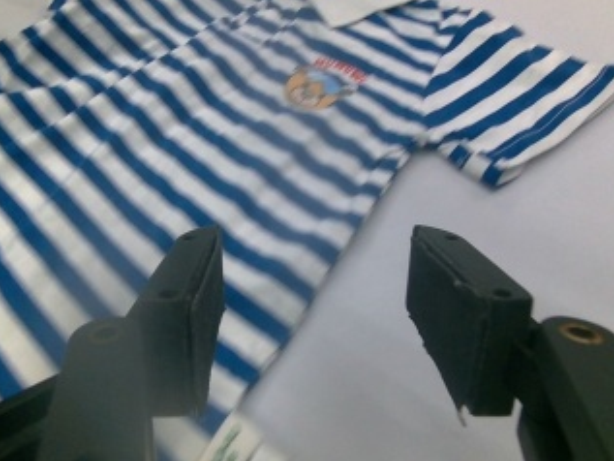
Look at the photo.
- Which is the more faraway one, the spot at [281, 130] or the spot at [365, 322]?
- The spot at [281, 130]
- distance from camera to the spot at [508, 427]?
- 13.6 centimeters
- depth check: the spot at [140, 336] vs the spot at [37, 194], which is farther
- The spot at [37, 194]
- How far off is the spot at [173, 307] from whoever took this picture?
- 6.9 centimeters
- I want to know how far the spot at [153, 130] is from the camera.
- 21.3 centimeters
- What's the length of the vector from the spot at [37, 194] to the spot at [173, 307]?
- 16.2 centimeters
